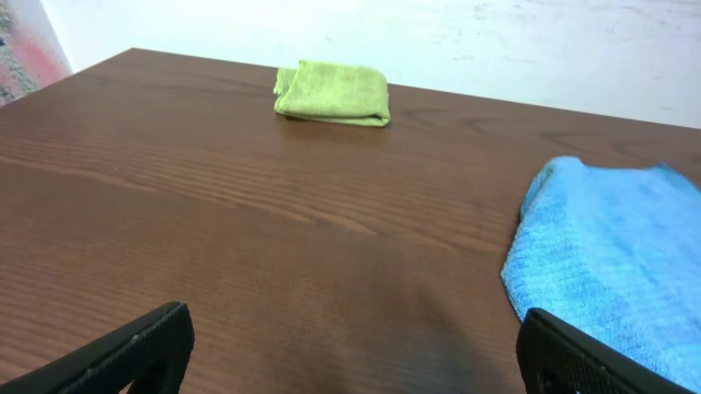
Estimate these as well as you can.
<question>In the direction the gripper is pointing, how far off is the lime-green cloth at (330,92)?</question>
<answer>416 mm.</answer>
<question>side-to-side offset of the lime-green cloth at (330,92) from fingertips</question>
<answer>30 mm to the left.</answer>
